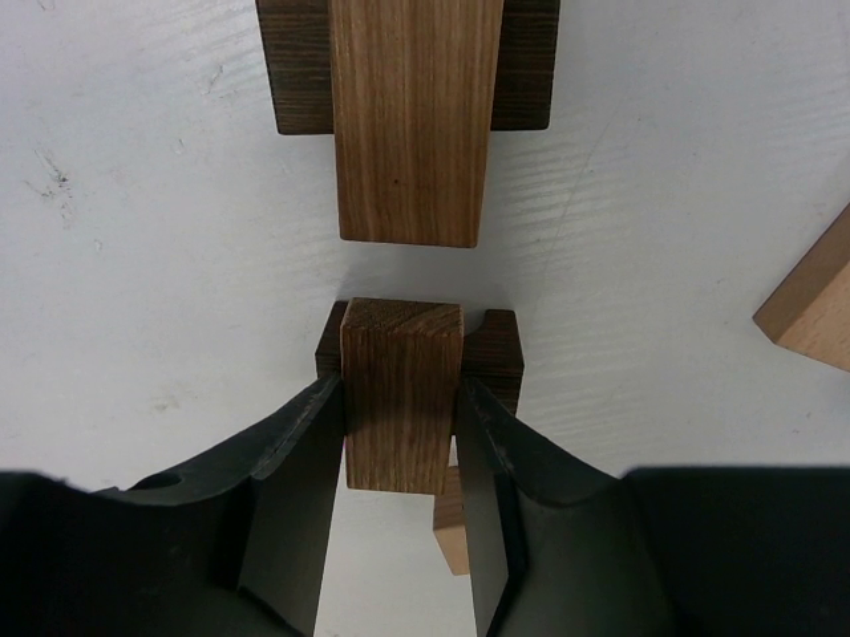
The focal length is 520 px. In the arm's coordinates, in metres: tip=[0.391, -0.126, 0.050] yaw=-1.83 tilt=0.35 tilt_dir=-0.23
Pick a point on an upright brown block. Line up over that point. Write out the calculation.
Upright brown block: at (399, 357)
Spot straight below the gripper: (400, 385)
Gap right in the picture ≈ 0.000 m
Gap up in the picture ≈ 0.019 m
Picture right, in the arm's axes = (cos(yaw), sin(yaw)) = (cos(-1.83), sin(-1.83)) = (-0.256, -0.967)
Picture up, in the arm's axes = (-sin(yaw), cos(yaw)) = (0.967, -0.256)
Move = gap right × picture right + gap up × picture up = 0.000 × (-0.256, -0.967) + 0.019 × (0.967, -0.256) = (0.018, -0.005) m
Goal = tip + move = (0.391, -0.126) + (0.018, -0.005) = (0.409, -0.131) m
Length of the move = √(0.018² + (-0.005)²) = 0.019 m
Already lined up (within 0.02 m)? 0.019 < 0.02, so yes
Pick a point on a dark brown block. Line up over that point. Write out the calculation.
Dark brown block: at (497, 348)
Spot straight below the gripper: (400, 385)
Gap right in the picture ≈ 0.028 m
Gap up in the picture ≈ 0.007 m
Picture right, in the arm's axes = (cos(yaw), sin(yaw)) = (cos(-1.83), sin(-1.83)) = (-0.256, -0.967)
Picture up, in the arm's axes = (-sin(yaw), cos(yaw)) = (0.967, -0.256)
Move = gap right × picture right + gap up × picture up = 0.028 × (-0.256, -0.967) + 0.007 × (0.967, -0.256) = (0.000, -0.029) m
Goal = tip + move = (0.391, -0.126) + (0.000, -0.029) = (0.391, -0.155) m
Length of the move = √(0.000² + (-0.029)²) = 0.029 m
Already lined up (within 0.02 m)? 0.029 ≥ 0.02, so no
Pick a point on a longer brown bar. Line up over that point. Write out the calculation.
Longer brown bar: at (415, 120)
Spot straight below the gripper: (400, 385)
Gap right in the picture ≈ 0.005 m
Gap up in the picture ≈ 0.075 m
Picture right, in the arm's axes = (cos(yaw), sin(yaw)) = (cos(-1.83), sin(-1.83)) = (-0.256, -0.967)
Picture up, in the arm's axes = (-sin(yaw), cos(yaw)) = (0.967, -0.256)
Move = gap right × picture right + gap up × picture up = 0.005 × (-0.256, -0.967) + 0.075 × (0.967, -0.256) = (0.071, -0.024) m
Goal = tip + move = (0.391, -0.126) + (0.071, -0.024) = (0.462, -0.150) m
Length of the move = √(0.071² + (-0.024)²) = 0.075 m
Already lined up (within 0.02 m)? 0.075 ≥ 0.02, so no
